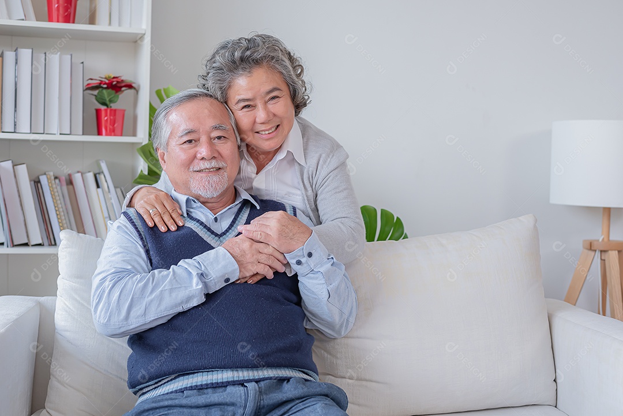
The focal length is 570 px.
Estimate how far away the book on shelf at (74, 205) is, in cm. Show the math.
Edges: (69, 183), (81, 233)
Physical size ≈ 20.1 cm
Size in pixels = √((81 - 69)² + (233 - 183)²) = 51 px
Distance = focal length · physical size / size in pixels = 570 · 20.1 / 51 = 224.6 cm
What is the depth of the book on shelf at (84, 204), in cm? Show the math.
Edges: (75, 172), (91, 235)
Physical size ≈ 25.1 cm
Size in pixels = √((91 - 75)² + (235 - 172)²) = 65 px
Distance = focal length · physical size / size in pixels = 570 · 25.1 / 65 = 220.1 cm
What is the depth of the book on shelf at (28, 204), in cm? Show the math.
Edges: (20, 164), (35, 245)
Physical size ≈ 30.9 cm
Size in pixels = √((35 - 20)² + (245 - 164)²) = 82 px
Distance = focal length · physical size / size in pixels = 570 · 30.9 / 82 = 214.8 cm
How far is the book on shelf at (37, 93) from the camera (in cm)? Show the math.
Edges: (39, 53), (37, 133)
Physical size ≈ 29.5 cm
Size in pixels = √((39 - 37)² + (133 - 53)²) = 80 px
Distance = focal length · physical size / size in pixels = 570 · 29.5 / 80 = 210.2 cm
